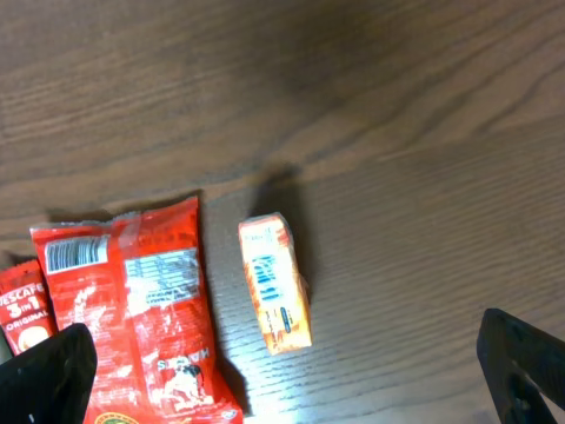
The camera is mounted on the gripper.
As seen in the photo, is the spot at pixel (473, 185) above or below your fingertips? above
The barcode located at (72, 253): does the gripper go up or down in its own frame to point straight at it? down
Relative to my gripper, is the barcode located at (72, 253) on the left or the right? left
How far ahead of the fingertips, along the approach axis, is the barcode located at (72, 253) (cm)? roughly 13.2 centimetres
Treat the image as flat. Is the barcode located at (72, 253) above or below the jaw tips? above
